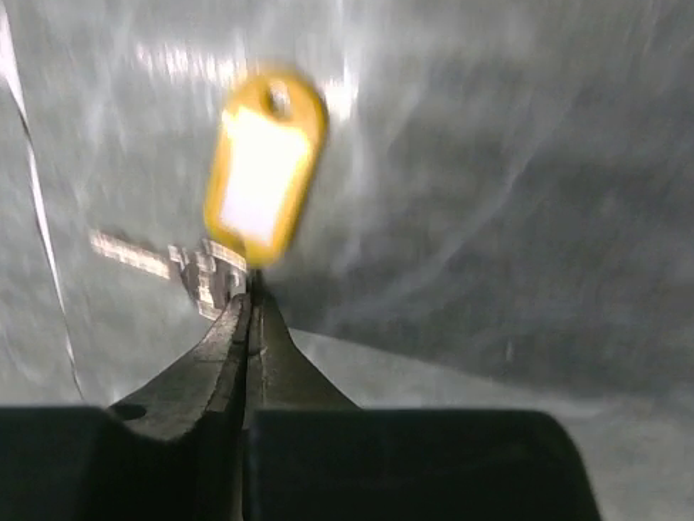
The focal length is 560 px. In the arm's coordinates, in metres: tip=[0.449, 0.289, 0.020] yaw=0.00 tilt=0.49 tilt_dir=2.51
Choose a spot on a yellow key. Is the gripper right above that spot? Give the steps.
Yellow key: at (276, 118)
Going straight down, the gripper lands at: (256, 301)
Gap right in the image ≈ 0.007 m
Gap up in the image ≈ 0.054 m
Image right, in the arm's axes = (cos(yaw), sin(yaw)) = (cos(0.00), sin(0.00)) = (1.000, 0.000)
Image up, in the arm's axes = (-sin(yaw), cos(yaw)) = (0.000, 1.000)
Move = gap right * image right + gap up * image up = 0.007 * (1.000, 0.000) + 0.054 * (0.000, 1.000) = (0.007, 0.054) m
Target = tip + move = (0.449, 0.289) + (0.007, 0.054) = (0.456, 0.343) m
Length of the move = sqrt(0.007^2 + 0.054^2) = 0.054 m
Lined up (within 0.02 m)? 0.054 >= 0.02, so no
